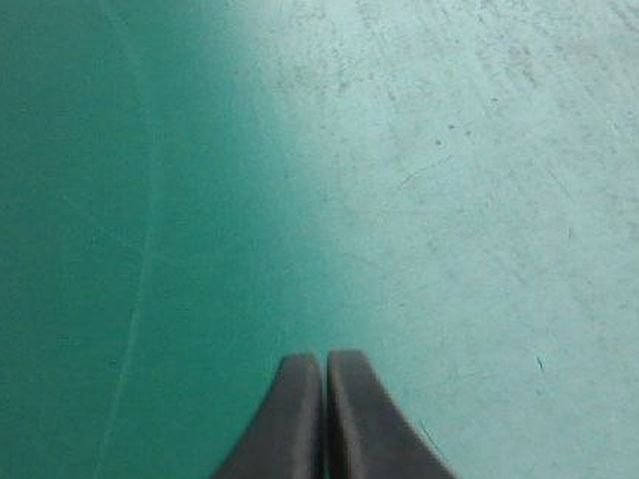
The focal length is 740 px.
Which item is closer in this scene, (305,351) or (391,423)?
(391,423)

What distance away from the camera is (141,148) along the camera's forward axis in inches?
17.54

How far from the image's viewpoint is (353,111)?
426 millimetres

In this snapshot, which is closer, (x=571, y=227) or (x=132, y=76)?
(x=571, y=227)

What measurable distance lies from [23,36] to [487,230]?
0.397 meters

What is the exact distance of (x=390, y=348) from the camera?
12.73 inches

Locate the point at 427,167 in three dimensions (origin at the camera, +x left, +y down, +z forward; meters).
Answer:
(-0.057, -0.038, 0.386)

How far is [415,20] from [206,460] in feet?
0.984

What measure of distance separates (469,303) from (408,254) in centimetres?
4.0

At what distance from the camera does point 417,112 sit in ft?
1.357

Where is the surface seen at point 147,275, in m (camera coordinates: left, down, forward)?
(0.089, 0.018, 0.379)

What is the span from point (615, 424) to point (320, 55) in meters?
0.283

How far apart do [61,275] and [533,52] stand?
0.953 ft

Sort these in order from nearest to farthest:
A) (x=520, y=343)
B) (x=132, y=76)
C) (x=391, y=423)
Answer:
1. (x=391, y=423)
2. (x=520, y=343)
3. (x=132, y=76)

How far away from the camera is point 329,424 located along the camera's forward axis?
100mm

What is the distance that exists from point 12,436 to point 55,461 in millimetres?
28

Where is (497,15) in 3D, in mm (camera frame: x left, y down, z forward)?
(-110, -138, 452)

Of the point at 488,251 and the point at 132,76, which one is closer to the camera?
the point at 488,251

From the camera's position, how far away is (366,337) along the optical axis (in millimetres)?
329

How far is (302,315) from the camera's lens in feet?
1.129

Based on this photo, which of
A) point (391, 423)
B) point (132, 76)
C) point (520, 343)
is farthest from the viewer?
point (132, 76)

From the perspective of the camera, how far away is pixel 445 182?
0.377m

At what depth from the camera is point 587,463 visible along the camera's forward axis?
27.7 cm
